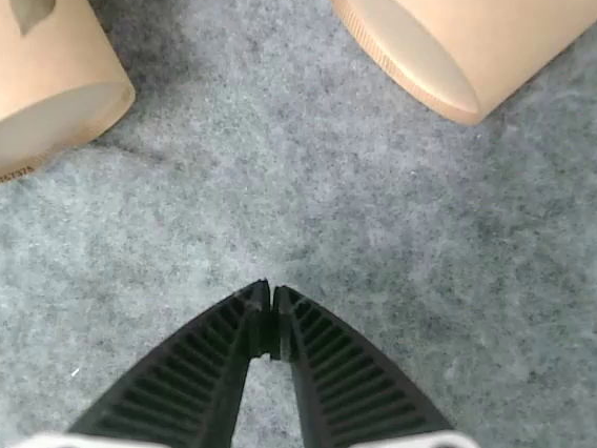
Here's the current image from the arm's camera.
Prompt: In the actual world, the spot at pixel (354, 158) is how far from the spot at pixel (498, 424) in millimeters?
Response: 82 millimetres

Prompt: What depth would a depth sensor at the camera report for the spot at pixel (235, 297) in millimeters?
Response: 118 millimetres

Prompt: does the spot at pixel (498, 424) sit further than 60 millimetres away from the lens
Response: yes

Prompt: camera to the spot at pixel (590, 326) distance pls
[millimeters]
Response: 125 millimetres

